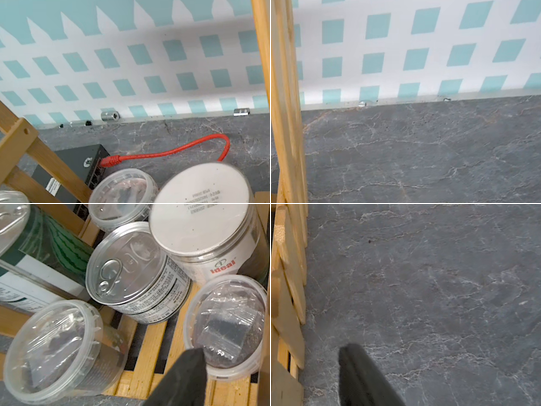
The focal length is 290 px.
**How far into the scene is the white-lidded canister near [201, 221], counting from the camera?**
Approximately 224 millimetres.

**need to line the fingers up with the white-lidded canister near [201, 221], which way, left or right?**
Left.

